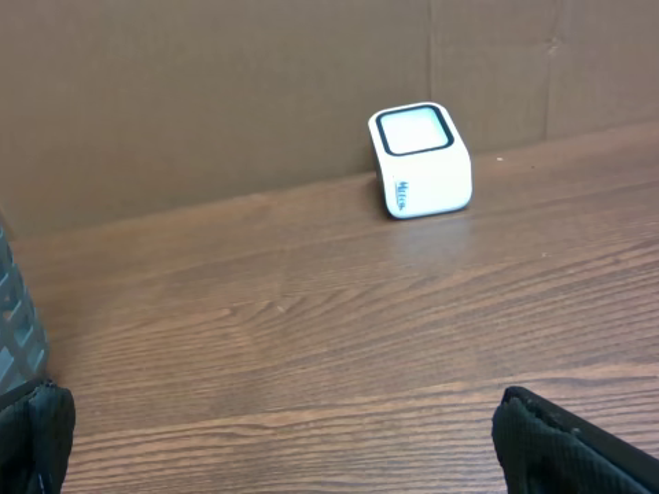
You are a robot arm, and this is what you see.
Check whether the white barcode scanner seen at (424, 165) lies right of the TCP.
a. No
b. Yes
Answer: b
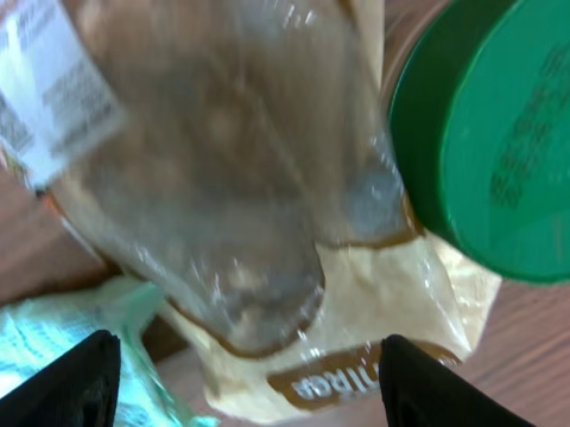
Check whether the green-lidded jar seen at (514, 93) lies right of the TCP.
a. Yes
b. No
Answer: a
